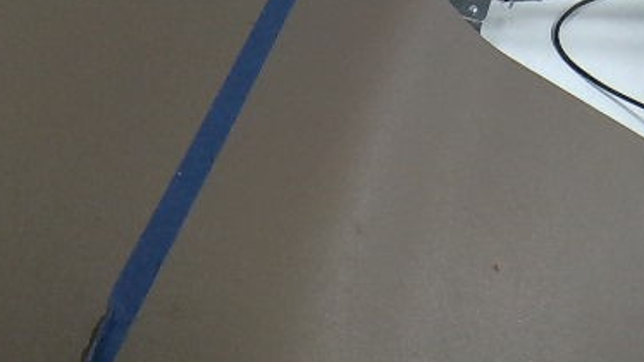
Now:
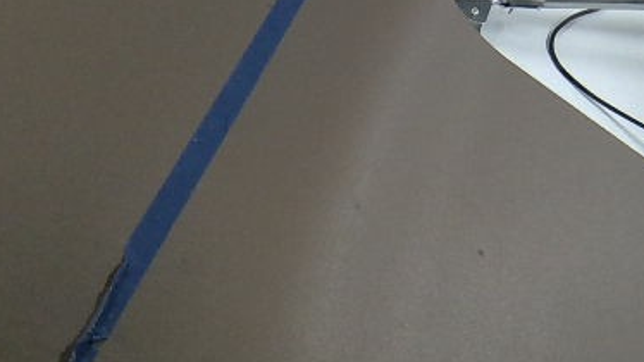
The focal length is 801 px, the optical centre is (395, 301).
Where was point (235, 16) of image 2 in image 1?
[214, 37]
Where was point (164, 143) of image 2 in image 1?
[146, 180]
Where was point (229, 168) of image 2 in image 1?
[218, 200]
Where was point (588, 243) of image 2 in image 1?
[610, 247]
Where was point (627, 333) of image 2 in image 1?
out of view
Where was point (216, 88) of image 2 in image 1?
[198, 116]
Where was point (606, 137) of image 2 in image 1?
[621, 130]
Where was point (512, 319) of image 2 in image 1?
[534, 336]
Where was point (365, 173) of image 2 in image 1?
[365, 192]
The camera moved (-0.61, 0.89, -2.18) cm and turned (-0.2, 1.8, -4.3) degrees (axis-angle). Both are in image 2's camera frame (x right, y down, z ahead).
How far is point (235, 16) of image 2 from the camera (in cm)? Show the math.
Match in image 1: (214, 37)
Lens distortion: small
Corrected for the turn = (214, 37) rotated by (0.2, -1.8, 4.3) degrees = (208, 18)
Parallax in x = 208 − 235 = -27 px
Pixels from centre = 208 − 395 = -187 px
Depth = (focal length × move right − pixels from centre × move ahead) / parallax = (801 × (-0.61) − (-187) × (-2.18)) / (-27) = (-488.61 − 407.66) / (-27) = -896.27 / (-27) = 33.2 cm
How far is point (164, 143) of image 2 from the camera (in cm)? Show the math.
Match in image 1: (146, 180)
Lens distortion: small
Corrected for the turn = (146, 180) rotated by (0.2, -1.8, 4.3) degrees = (128, 156)
Parallax in x = 128 − 164 = -36 px
Pixels from centre = 128 − 395 = -267 px
Depth = (focal length × move right − pixels from centre × move ahead) / parallax = (801 × (-0.61) − (-267) × (-2.18)) / (-36) = (-488.61 − 582.06) / (-36) = -1070.67 / (-36) = 29.7 cm
